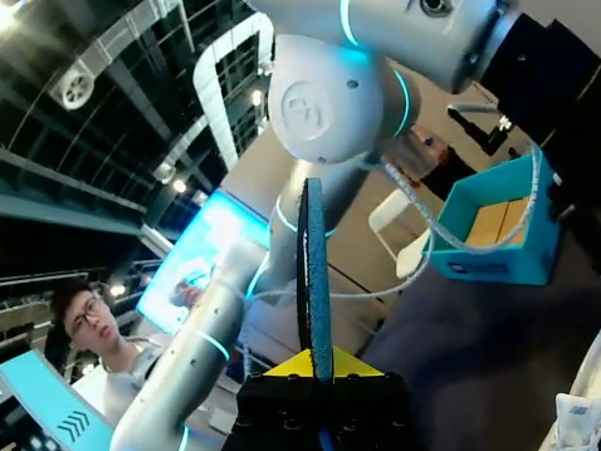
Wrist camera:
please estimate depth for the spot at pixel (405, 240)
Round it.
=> 2.13 meters
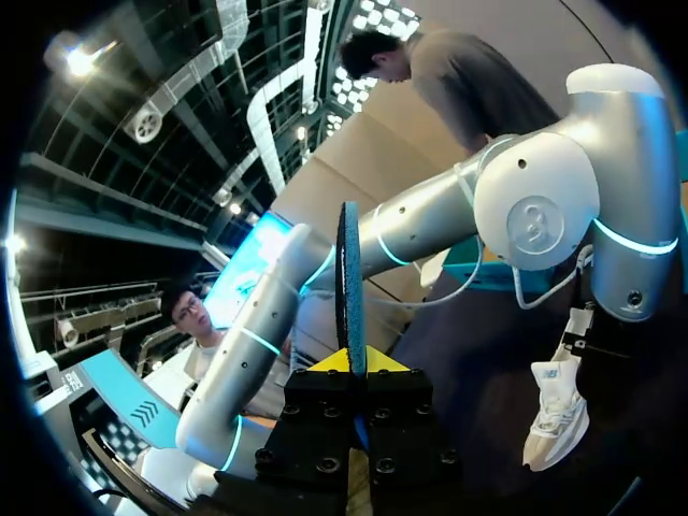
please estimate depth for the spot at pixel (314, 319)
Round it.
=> 2.04 meters
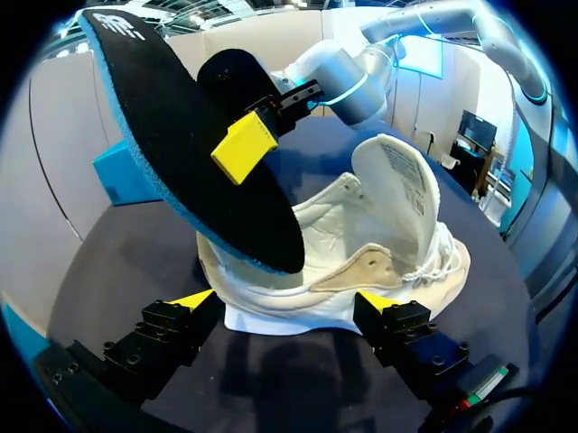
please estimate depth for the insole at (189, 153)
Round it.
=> 0.06 meters
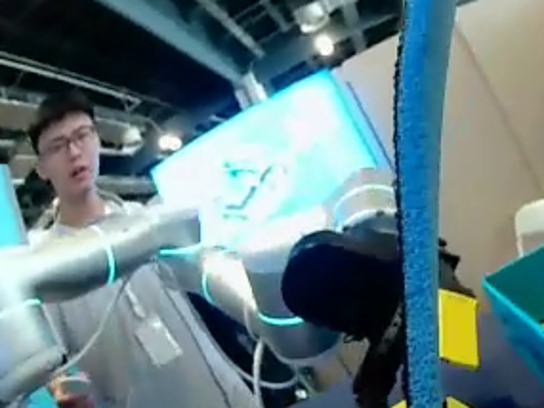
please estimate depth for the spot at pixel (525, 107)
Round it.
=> 1.70 meters
